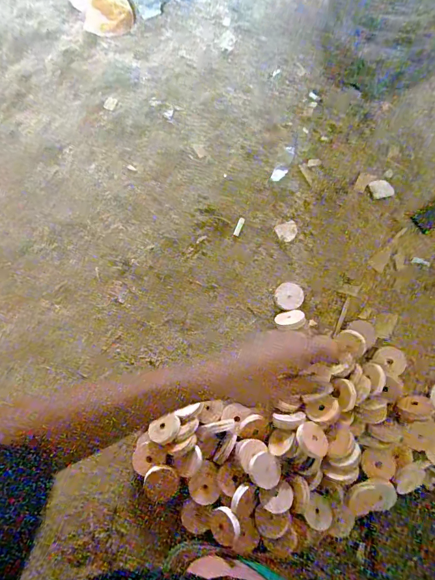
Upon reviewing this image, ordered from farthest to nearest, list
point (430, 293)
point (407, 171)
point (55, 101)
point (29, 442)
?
1. point (55, 101)
2. point (407, 171)
3. point (430, 293)
4. point (29, 442)

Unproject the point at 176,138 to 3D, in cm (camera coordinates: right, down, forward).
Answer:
(-8.7, -31.1, 77.4)

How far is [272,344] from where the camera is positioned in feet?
2.049

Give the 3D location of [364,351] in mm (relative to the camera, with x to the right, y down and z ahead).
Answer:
(243, 103, 603)

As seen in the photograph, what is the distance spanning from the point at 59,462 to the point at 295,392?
36.6 cm

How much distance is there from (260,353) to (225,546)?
0.957 ft

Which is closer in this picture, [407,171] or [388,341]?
[388,341]

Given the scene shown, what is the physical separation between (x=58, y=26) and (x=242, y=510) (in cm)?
104.1

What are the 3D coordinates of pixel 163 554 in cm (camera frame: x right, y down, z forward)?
(-7.4, 36.3, 46.8)

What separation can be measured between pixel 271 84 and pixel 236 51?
0.118 m

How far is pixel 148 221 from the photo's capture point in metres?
0.716

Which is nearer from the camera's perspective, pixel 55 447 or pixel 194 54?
pixel 55 447

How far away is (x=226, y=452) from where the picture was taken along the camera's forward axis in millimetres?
538

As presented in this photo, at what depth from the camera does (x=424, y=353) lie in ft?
1.994

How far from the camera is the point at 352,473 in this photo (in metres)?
0.516

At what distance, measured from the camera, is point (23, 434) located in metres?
0.472

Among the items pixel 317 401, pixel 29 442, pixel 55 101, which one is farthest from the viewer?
pixel 55 101

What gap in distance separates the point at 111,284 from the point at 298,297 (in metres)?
0.343

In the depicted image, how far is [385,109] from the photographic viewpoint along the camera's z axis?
755mm

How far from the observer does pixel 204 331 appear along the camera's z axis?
0.633 metres

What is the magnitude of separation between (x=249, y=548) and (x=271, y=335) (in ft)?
1.055

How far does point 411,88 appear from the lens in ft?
2.419

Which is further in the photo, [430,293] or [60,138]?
[60,138]
